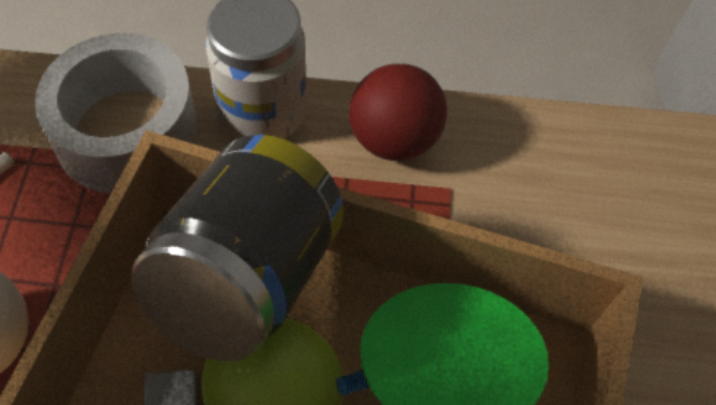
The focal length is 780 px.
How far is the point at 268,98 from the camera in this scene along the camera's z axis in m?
0.518

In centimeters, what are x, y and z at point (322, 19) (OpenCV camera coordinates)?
(-8.6, -43.2, 185.9)

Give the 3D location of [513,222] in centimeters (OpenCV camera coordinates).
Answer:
(10.4, 1.4, 54.7)

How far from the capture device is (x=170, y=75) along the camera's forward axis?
0.535 meters

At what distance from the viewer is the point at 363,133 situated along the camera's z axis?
20.87 inches

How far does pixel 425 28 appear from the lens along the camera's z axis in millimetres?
1857

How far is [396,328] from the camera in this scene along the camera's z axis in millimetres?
438

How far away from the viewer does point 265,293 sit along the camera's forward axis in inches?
14.46

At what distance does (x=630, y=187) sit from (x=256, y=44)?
0.275 meters

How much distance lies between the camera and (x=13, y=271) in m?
0.507

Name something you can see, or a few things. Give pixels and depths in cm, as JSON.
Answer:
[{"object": "coaster", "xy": [453, 360], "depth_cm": 42.2}, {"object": "ball", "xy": [398, 111], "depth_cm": 51.4}, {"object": "jar", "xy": [257, 63], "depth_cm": 48.9}]

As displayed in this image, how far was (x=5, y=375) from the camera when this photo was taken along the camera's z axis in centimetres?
47.2
